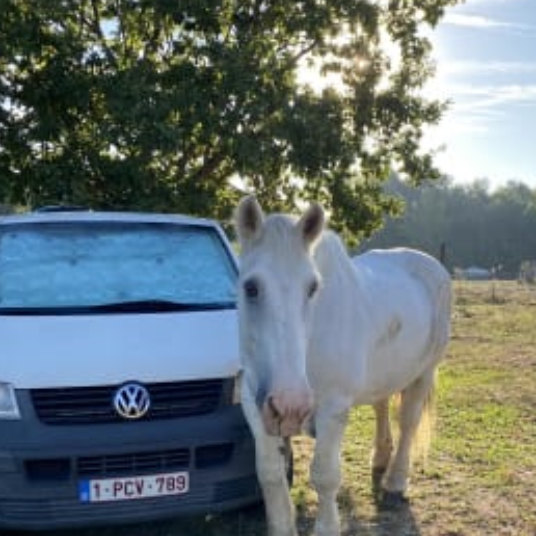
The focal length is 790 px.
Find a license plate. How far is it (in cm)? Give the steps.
Location: (136, 487)
Endpoints: (82, 493), (188, 483)
Size in the image = sqrt((188 - 82)^2 + (493 - 483)^2) = 106 px
Actual size ≈ 52.3 cm
Distance = focal length * actual size / size in the image = 790 * 52.3 / 106 = 389.8 cm
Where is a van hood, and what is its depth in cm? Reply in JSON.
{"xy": [94, 347], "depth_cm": 407.5}
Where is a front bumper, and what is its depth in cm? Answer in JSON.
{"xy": [86, 451], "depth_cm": 382.4}
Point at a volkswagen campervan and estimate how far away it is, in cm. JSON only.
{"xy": [94, 377], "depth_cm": 392.7}
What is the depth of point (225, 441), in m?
4.10
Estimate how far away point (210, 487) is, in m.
4.08
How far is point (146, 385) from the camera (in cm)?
400.5
